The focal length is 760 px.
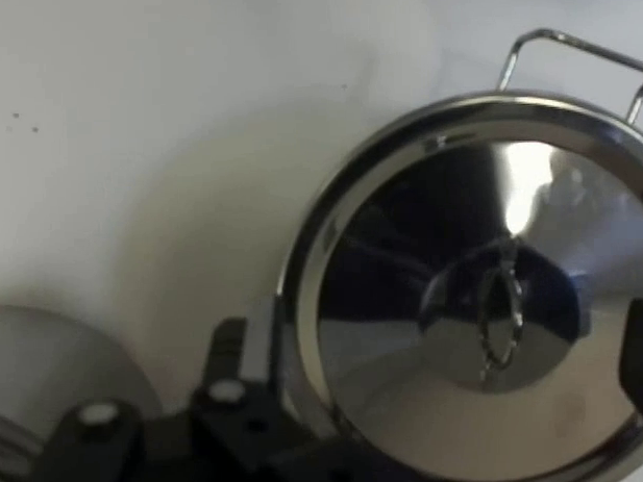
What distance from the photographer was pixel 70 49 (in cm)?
19.7

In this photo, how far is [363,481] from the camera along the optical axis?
9.4 cm

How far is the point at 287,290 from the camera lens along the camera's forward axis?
173 millimetres

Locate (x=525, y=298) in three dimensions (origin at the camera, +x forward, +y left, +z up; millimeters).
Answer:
(166, -44, -12)

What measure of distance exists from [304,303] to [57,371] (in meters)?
0.06

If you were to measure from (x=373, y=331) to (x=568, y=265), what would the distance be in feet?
0.15

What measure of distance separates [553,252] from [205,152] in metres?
0.09

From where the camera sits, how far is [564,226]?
164mm

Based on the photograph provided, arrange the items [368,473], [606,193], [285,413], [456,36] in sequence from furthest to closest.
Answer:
[456,36] > [606,193] > [285,413] > [368,473]

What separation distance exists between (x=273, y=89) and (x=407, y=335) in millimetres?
74

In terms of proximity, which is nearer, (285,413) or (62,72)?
(285,413)

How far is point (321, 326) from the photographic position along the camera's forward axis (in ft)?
0.57

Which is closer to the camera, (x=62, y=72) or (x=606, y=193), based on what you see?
(x=606, y=193)

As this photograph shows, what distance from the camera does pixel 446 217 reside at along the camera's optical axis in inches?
6.61

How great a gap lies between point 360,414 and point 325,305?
1.04 inches

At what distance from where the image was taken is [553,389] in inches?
6.58

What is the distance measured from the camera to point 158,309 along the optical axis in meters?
0.21

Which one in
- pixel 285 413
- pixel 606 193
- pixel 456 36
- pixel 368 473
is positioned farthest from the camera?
pixel 456 36

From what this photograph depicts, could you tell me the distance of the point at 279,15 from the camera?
0.20 meters

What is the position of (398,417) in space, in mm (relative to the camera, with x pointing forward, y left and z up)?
(172, -17, -40)

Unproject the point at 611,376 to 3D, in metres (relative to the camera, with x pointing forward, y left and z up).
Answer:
(0.167, -0.063, -0.030)

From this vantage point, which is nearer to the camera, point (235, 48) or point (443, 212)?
point (443, 212)

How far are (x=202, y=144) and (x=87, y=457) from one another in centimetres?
11.3
